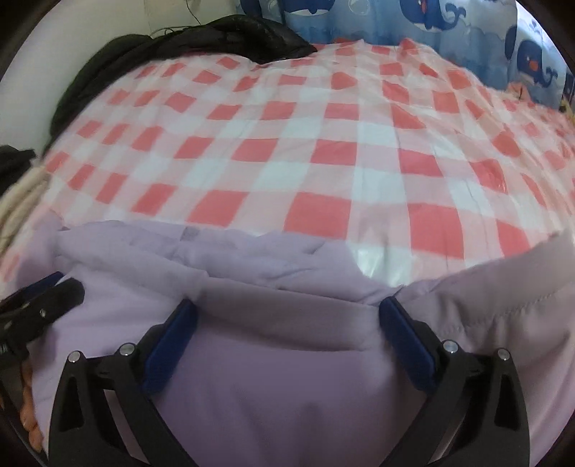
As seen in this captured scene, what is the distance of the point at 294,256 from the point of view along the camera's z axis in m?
0.161

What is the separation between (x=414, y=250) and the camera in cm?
16.8

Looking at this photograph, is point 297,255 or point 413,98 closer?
point 297,255

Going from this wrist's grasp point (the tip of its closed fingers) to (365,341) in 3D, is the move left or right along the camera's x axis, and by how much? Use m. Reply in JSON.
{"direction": "right", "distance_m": 0.045}

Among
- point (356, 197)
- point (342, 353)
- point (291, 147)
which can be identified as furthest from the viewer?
point (291, 147)

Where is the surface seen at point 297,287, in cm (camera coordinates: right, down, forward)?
(0.5, 3.1, 14.0)

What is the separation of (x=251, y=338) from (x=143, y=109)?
50.8 centimetres

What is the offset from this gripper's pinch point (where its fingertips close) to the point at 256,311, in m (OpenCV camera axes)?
(-0.021, 0.008, 0.001)

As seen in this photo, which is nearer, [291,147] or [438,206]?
[438,206]

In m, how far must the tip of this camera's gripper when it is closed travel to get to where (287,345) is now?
0.029

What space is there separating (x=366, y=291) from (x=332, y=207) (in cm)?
9.2

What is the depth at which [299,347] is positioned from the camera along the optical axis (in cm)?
12.6

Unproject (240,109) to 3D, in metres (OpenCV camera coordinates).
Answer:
(-0.090, -0.245, 0.361)

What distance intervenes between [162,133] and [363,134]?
358mm

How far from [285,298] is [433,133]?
0.343m

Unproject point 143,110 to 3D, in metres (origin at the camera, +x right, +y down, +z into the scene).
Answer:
(-0.320, -0.284, 0.350)

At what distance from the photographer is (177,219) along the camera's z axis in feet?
0.686

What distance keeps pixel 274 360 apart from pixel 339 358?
40mm

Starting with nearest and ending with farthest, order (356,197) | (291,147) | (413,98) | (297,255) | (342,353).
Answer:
1. (342,353)
2. (297,255)
3. (356,197)
4. (291,147)
5. (413,98)

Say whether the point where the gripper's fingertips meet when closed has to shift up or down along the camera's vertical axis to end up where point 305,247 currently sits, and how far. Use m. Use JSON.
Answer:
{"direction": "up", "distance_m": 0.030}

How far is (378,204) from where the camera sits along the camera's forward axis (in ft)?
0.658

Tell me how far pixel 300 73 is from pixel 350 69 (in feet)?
0.393

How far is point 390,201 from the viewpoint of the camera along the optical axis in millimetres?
202

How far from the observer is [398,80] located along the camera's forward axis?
1.151 feet

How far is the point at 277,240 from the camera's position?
17.5 cm

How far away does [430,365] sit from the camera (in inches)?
2.51

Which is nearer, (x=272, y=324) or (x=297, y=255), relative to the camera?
(x=272, y=324)
